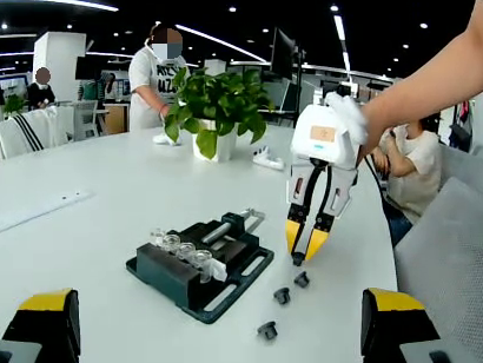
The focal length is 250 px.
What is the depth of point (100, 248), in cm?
32.4
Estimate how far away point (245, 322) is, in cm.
22.5
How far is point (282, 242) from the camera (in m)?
0.37
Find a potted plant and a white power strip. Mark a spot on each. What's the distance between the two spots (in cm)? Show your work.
Potted plant: at (214, 105), depth ≈ 70.3 cm
White power strip: at (59, 202), depth ≈ 44.5 cm
Difference across the image ≈ 42.3 cm
Depth difference = 70.3 - 44.5 = 25.8 cm
Distance = √(difference across the image² + depth difference²) = √(42.3² + 25.8²) = 49.5 cm
